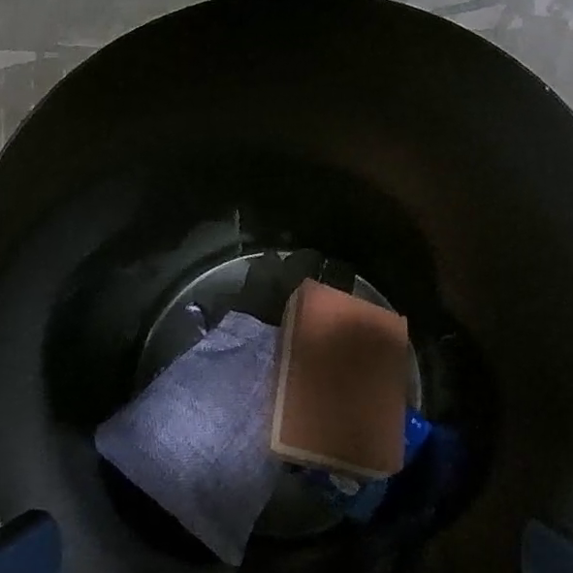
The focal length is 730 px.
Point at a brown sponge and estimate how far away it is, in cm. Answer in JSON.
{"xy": [343, 386], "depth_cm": 40.5}
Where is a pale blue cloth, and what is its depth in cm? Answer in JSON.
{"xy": [193, 429], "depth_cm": 36.3}
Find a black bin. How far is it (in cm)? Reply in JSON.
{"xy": [9, 236], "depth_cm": 22.2}
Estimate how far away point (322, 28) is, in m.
0.231
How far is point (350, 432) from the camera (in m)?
0.398
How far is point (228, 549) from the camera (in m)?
0.354
